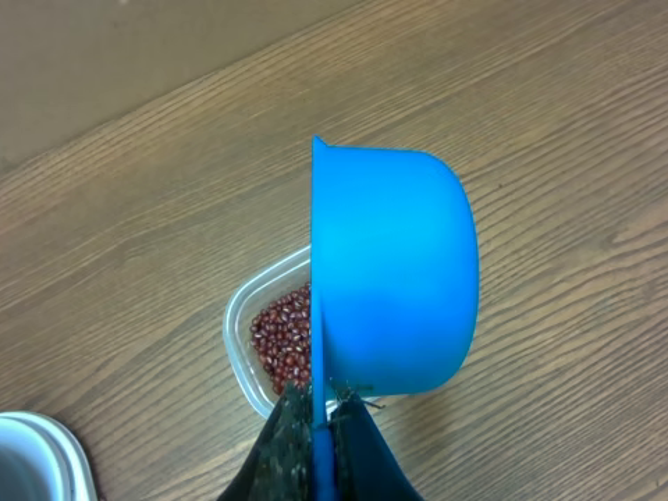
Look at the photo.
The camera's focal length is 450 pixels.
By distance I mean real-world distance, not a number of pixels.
The spot at 316,73 is how far from the spot at 486,260? Reply in plain English.
Straight line: 27.4 centimetres.

Camera-to-spot at 316,73 range? Reply in plain English.
49.5 centimetres or so.

Estimate how far from the lens the spot at 568,273 is. Reply in plain English.
I'd estimate 38.8 centimetres.

Estimate the camera's range to the spot at 532,397. Reply in plain English.
That's 35.5 centimetres.

Guess how far the spot at 628,274 is from the lens. Reply in plain English.
38.3 centimetres, roughly.

Okay, the spot at 235,262 versus the spot at 294,365: which one's closer to the camera? Reply in plain English.
The nearer one is the spot at 294,365.

Give me the depth of the spot at 486,260. Reply in plain English.
Roughly 39.9 centimetres from the viewpoint.

